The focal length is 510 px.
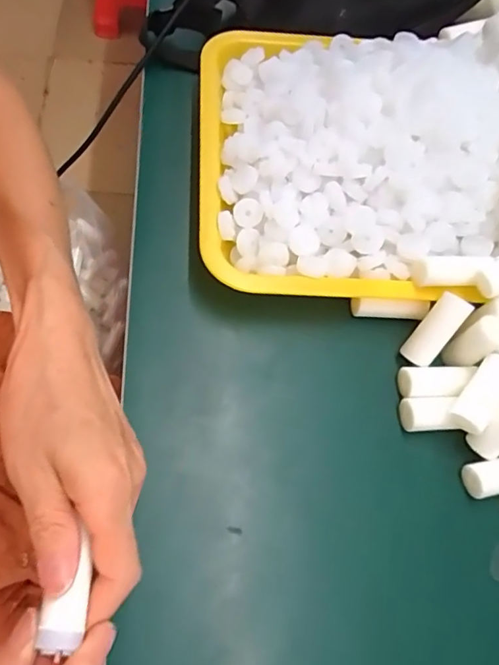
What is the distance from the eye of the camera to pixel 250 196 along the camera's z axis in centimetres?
36.2

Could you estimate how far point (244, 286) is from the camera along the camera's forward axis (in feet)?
1.11

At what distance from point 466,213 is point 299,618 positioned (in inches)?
11.31

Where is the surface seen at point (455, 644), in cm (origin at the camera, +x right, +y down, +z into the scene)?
(11.3, 17.5, 30.6)

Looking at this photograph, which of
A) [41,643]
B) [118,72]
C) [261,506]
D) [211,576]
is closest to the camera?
[41,643]

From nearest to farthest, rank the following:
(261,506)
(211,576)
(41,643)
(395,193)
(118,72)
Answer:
1. (41,643)
2. (211,576)
3. (261,506)
4. (395,193)
5. (118,72)

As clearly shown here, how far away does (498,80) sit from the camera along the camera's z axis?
1.302 feet

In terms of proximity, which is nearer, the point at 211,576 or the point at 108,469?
the point at 108,469

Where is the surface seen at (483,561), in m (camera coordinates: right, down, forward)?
(0.134, 0.133, 0.318)

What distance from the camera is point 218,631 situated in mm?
277

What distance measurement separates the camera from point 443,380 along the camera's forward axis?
352mm

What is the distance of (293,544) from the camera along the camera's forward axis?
31.8 cm

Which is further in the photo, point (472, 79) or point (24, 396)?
point (472, 79)

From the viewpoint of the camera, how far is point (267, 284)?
1.118 ft

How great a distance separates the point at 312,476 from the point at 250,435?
0.151ft

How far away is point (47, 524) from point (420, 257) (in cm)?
28.1

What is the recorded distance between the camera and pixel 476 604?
31.1cm

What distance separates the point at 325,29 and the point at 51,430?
418 millimetres

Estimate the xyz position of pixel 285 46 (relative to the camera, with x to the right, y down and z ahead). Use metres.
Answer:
(0.030, -0.249, 0.441)

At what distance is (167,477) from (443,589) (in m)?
0.17

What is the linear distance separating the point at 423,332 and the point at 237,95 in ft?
0.79

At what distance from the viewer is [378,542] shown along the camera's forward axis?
323mm

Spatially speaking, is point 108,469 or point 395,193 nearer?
point 108,469
